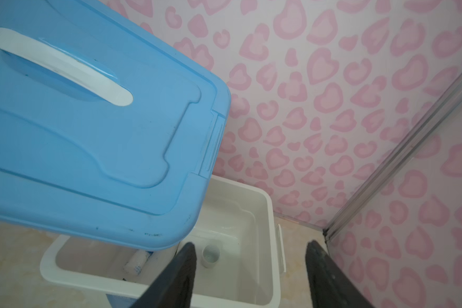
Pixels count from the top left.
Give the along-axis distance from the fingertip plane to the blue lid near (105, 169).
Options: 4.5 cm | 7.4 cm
7.4 cm
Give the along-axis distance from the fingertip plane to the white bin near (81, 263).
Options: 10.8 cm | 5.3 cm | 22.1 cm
10.8 cm
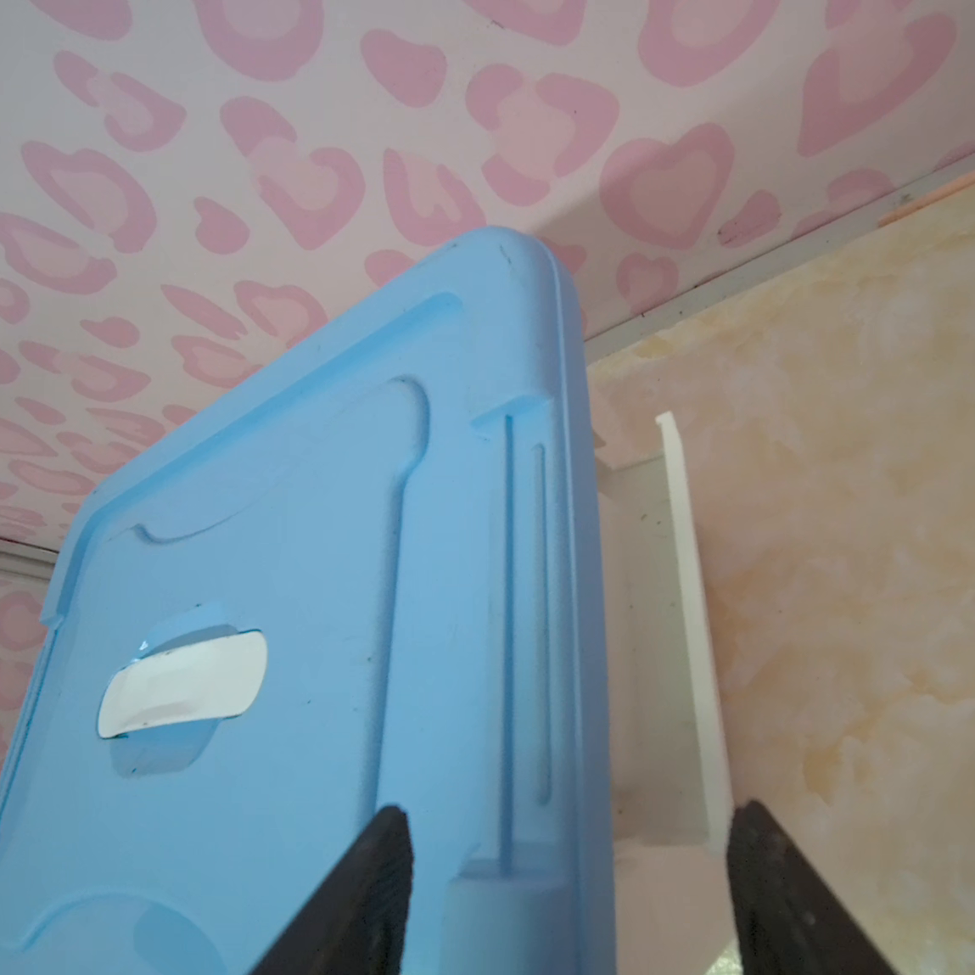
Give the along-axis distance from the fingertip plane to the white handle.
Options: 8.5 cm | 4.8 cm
8.5 cm
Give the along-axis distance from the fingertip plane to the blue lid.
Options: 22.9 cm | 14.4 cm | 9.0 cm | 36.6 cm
9.0 cm
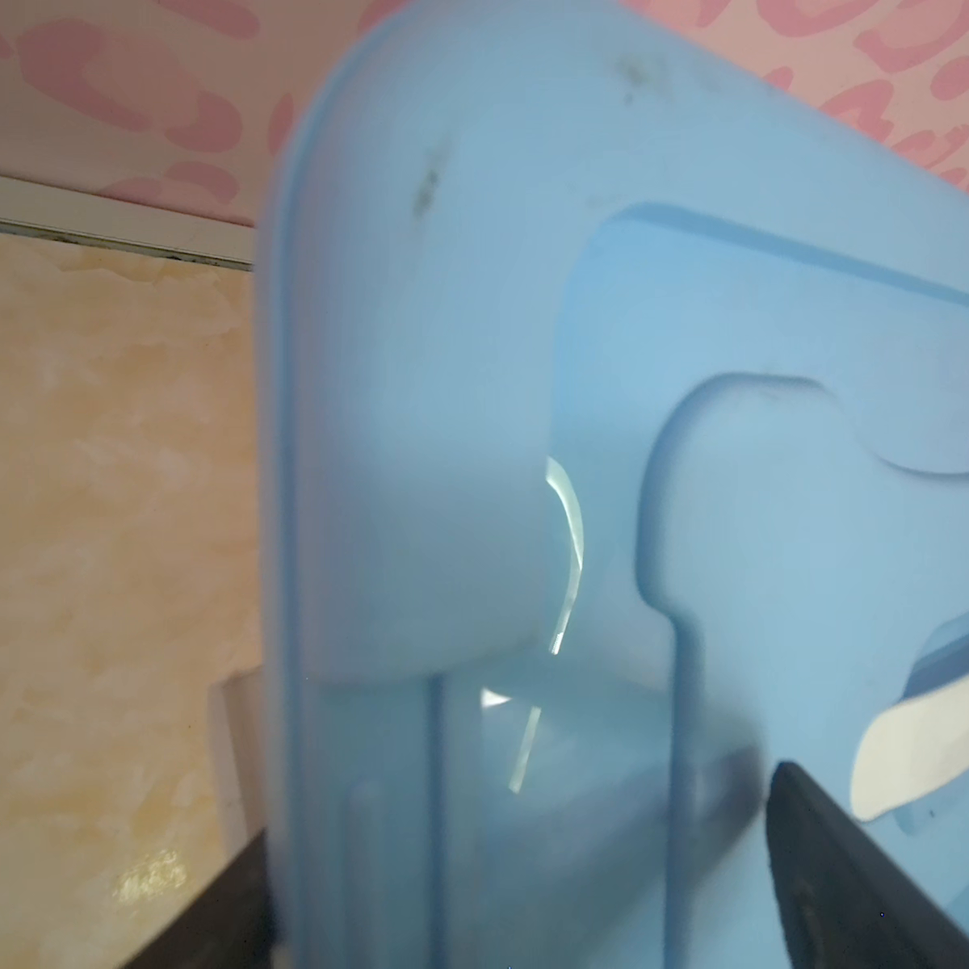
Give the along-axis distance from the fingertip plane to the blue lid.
1.5 cm
